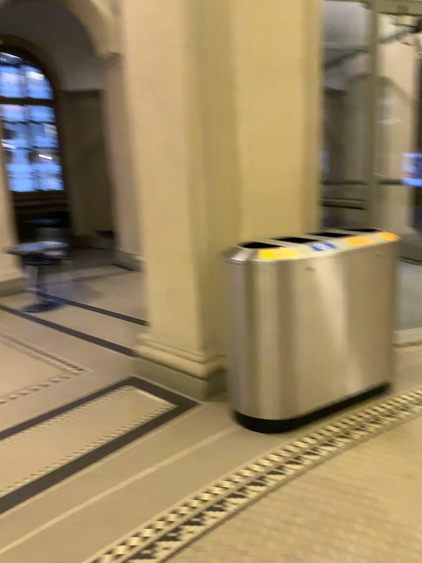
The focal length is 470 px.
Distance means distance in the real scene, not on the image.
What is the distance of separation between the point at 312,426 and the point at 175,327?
41.7 inches

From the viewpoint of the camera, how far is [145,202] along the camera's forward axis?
118 inches

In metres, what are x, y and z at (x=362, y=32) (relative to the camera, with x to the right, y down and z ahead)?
(1.04, -1.65, 3.19)

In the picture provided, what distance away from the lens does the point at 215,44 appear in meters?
2.69

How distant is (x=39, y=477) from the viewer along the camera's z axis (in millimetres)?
2250

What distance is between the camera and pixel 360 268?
276cm

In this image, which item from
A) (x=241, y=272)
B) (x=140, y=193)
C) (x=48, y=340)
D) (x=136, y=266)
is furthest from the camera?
(x=48, y=340)

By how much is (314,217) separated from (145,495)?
2316 mm

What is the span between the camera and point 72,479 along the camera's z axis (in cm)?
222

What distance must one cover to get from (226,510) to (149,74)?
2.35m

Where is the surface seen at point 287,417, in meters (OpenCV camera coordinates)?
(0.44, 0.80, 2.61)

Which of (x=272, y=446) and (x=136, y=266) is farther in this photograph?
(x=136, y=266)

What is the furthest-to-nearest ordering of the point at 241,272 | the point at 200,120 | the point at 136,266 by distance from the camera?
the point at 136,266 → the point at 200,120 → the point at 241,272

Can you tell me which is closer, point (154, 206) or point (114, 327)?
point (154, 206)

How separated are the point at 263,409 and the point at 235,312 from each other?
0.57m

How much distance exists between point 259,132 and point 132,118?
31.8 inches

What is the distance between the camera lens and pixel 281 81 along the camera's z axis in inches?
118

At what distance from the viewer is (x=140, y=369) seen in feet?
11.0

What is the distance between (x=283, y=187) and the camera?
3.20 m

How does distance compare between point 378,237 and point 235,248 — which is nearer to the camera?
point 235,248

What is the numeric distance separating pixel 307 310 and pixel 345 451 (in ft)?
2.43

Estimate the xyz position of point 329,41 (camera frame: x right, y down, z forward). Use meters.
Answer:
(0.82, -1.61, 3.21)

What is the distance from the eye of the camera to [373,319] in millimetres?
2906
